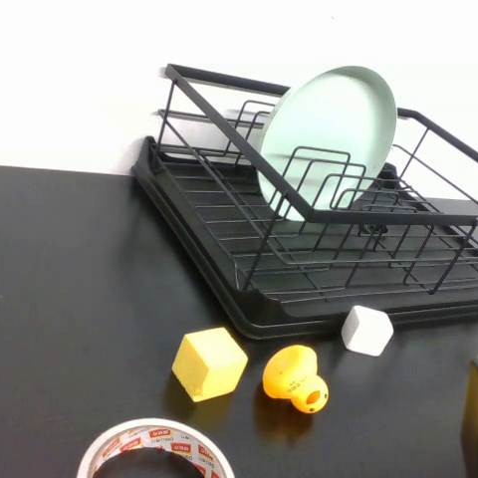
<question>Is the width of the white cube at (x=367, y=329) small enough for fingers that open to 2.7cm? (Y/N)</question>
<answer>N.</answer>
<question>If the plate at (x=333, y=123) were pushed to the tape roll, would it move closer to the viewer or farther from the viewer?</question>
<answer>Closer.</answer>
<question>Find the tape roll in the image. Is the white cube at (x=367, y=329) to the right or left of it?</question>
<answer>Right.</answer>
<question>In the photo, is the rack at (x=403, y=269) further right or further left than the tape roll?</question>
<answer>Right.</answer>
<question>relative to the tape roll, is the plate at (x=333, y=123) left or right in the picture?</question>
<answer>Right.</answer>
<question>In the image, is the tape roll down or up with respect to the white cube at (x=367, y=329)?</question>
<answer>Down.</answer>
